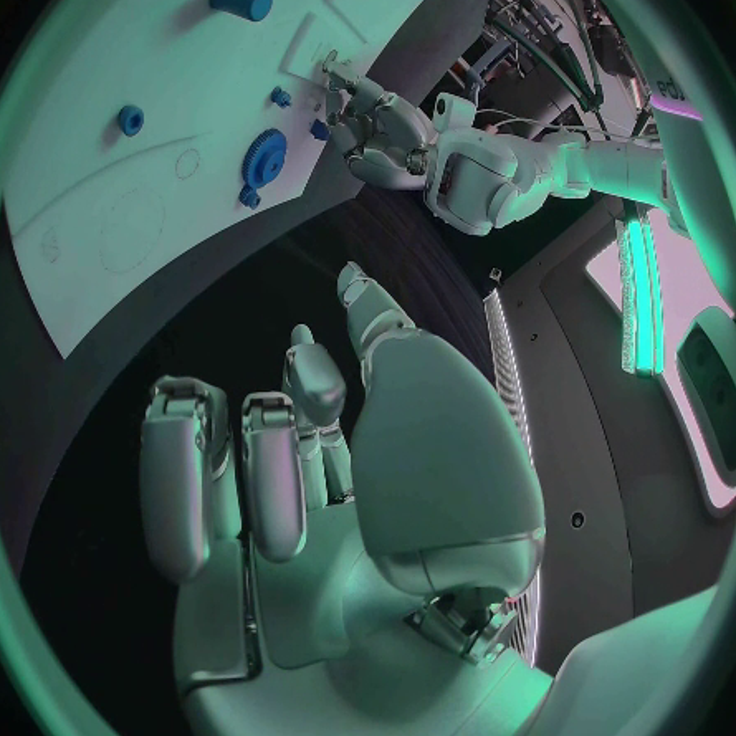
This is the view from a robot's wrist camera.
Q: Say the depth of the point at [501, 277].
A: roughly 2.615 meters
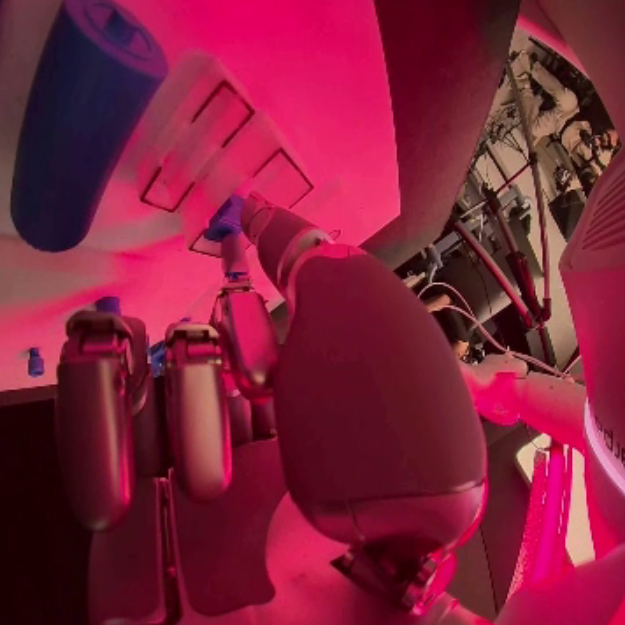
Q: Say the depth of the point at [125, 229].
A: roughly 0.099 meters
